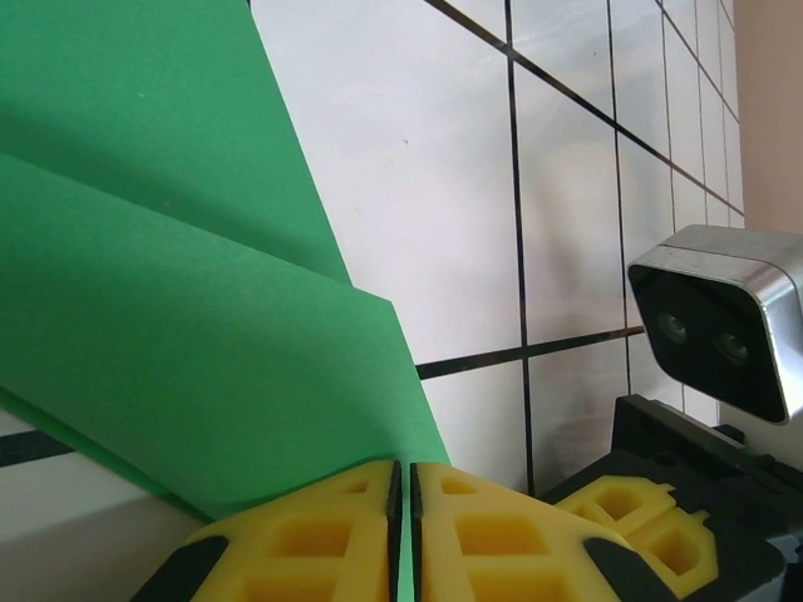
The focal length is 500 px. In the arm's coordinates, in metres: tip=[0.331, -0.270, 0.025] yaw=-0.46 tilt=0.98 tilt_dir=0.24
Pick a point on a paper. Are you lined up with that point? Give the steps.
Paper: at (188, 314)
Spot straight below the gripper: (345, 470)
Offset right in the picture ≈ -0.044 m
Offset up in the picture ≈ 0.030 m
Picture right, in the arm's axes = (cos(yaw), sin(yaw)) = (cos(-0.46), sin(-0.46)) = (0.896, -0.444)
Picture up, in the arm's axes = (-sin(yaw), cos(yaw)) = (0.444, 0.896)
Move = offset right × picture right + offset up × picture up = -0.044 × (0.896, -0.444) + 0.030 × (0.444, 0.896) = (-0.026, 0.046) m
Target = tip + move = (0.331, -0.270) + (-0.026, 0.046) = (0.305, -0.224) m
Length of the move = √((-0.026)² + 0.046²) = 0.053 m
Lined up (within 0.02 m)? 0.053 ≥ 0.02, so no
